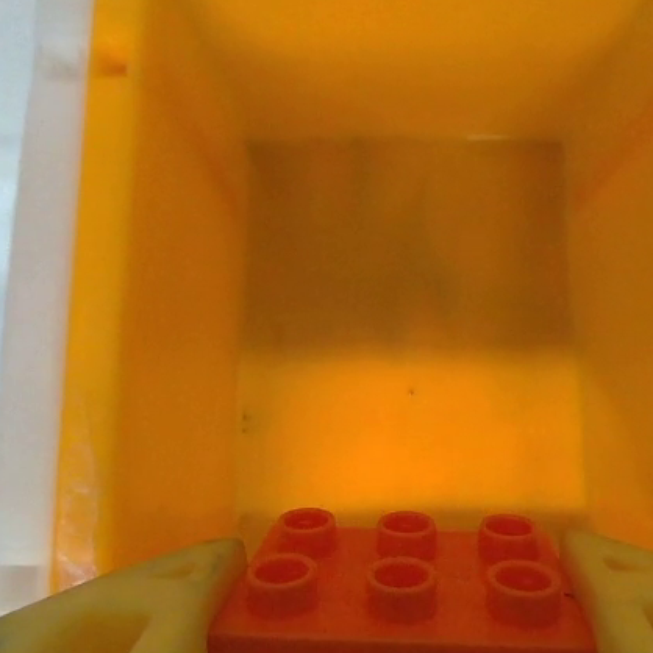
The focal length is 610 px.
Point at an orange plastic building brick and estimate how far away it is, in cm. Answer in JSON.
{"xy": [400, 616], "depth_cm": 7.0}
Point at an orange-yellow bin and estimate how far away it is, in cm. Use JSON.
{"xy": [424, 235], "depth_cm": 18.1}
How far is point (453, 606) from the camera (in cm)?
7.4
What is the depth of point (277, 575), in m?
0.079
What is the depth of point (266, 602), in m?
0.072
